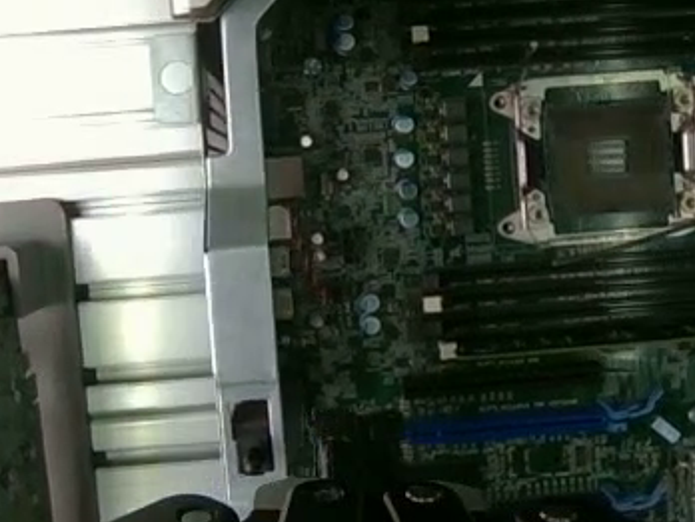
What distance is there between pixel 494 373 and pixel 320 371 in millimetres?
78

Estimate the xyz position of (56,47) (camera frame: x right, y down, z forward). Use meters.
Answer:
(-0.135, -0.099, 0.354)

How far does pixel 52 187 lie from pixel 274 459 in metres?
0.21

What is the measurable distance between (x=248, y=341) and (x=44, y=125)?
21.1 centimetres

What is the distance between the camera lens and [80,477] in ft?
1.22

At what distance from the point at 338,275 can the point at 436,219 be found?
50mm

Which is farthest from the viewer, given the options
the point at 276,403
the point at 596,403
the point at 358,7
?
the point at 596,403

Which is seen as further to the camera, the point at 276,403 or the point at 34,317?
the point at 34,317

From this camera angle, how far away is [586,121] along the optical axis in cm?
35.2

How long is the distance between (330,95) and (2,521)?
219 mm

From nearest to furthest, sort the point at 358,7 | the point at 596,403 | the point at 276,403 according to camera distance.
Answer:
the point at 276,403
the point at 358,7
the point at 596,403

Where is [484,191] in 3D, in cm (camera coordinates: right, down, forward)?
(6.1, -3.2, 35.4)

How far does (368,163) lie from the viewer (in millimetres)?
349

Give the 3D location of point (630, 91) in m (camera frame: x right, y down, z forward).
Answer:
(0.127, -0.077, 0.353)

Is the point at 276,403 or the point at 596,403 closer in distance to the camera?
the point at 276,403

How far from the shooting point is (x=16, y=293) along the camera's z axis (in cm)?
32.1

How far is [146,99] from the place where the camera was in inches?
14.14

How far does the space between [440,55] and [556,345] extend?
139mm

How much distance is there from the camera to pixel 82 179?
36.2 cm

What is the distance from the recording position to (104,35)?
0.35 meters

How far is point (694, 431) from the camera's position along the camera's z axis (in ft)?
1.22

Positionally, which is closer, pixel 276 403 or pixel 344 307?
pixel 276 403

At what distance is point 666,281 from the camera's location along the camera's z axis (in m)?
0.36
